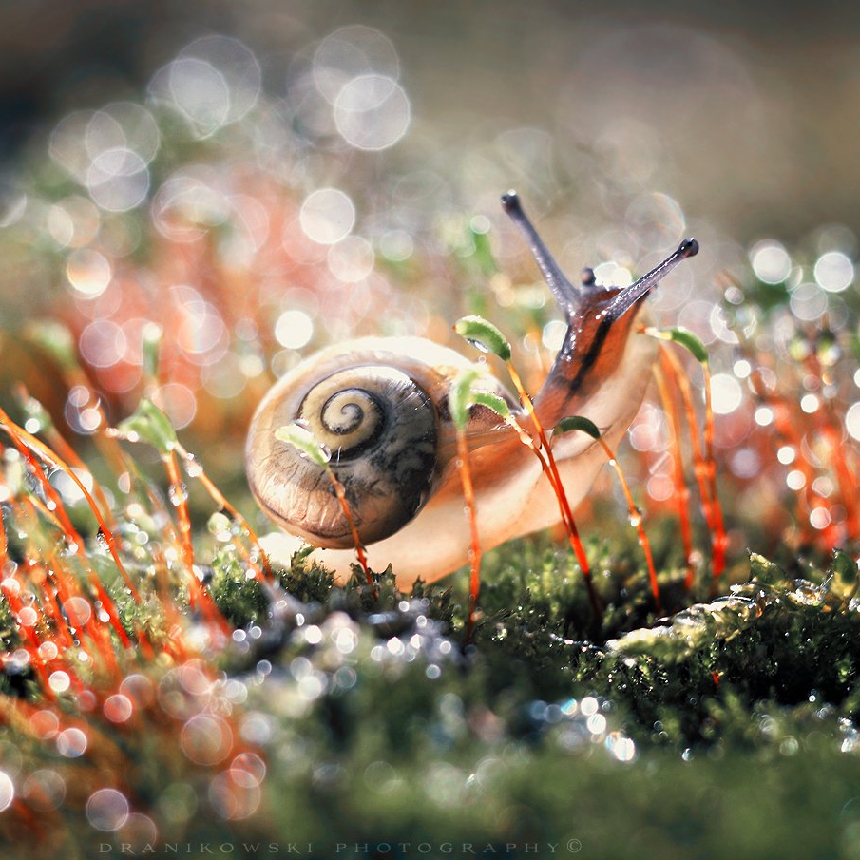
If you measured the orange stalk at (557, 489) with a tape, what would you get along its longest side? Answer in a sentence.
That's around 1.1 cm.
